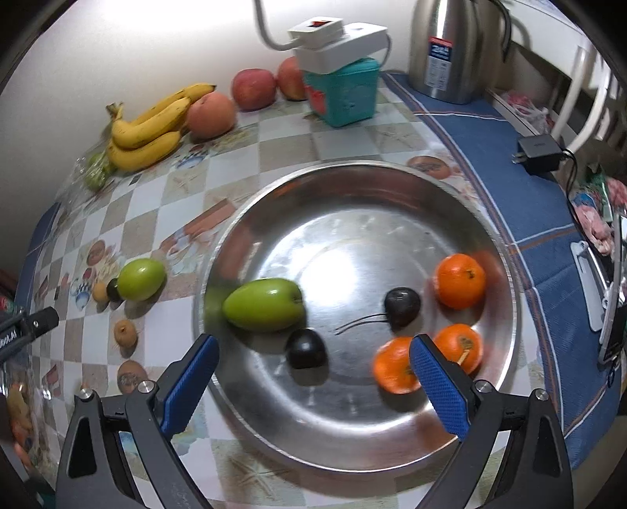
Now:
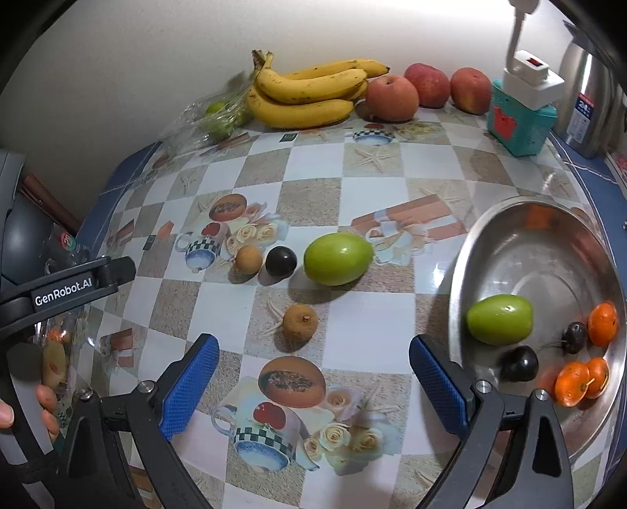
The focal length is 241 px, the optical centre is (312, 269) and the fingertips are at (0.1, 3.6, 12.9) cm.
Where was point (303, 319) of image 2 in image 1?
[121, 330]
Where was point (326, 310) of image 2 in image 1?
[143, 321]
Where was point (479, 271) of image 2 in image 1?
[247, 260]
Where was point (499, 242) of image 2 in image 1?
[276, 225]
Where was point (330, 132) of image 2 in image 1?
[163, 165]
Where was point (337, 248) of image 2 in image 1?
[130, 273]
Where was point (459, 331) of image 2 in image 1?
[204, 322]
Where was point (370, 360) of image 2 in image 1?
[168, 355]
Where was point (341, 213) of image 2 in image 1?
[155, 239]
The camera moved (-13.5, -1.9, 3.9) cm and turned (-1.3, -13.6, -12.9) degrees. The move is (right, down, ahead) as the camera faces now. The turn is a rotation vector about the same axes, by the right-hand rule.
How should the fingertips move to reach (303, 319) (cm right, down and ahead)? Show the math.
In image 1: (121, 330)
Lens distortion: too large to triangulate
Depth by eye ≈ 16.4 cm
Right of the camera = (x - centre x) · depth / focal length = (303 - 312) · 16.4 / 241 = -0.6 cm
Down from the camera = (y - centre y) · depth / focal length = (319 - 269) · 16.4 / 241 = 3.4 cm
From the fingertips = (right, down, depth) - fingertips = (-0.6, 3.4, 16.4) - (0.1, 3.6, 12.9) = (-0.7, -0.2, 3.5) cm
Would closing now pinch that exact spot? no
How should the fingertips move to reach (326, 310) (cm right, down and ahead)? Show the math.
In image 1: (143, 321)
Lens distortion: too large to triangulate
Depth by eye ≈ 18.6 cm
Right of the camera = (x - centre x) · depth / focal length = (326 - 312) · 18.6 / 241 = 1.1 cm
Down from the camera = (y - centre y) · depth / focal length = (310 - 269) · 18.6 / 241 = 3.2 cm
From the fingertips = (right, down, depth) - fingertips = (1.1, 3.2, 18.6) - (0.1, 3.6, 12.9) = (1.0, -0.4, 5.7) cm
Would closing now pinch that exact spot? no
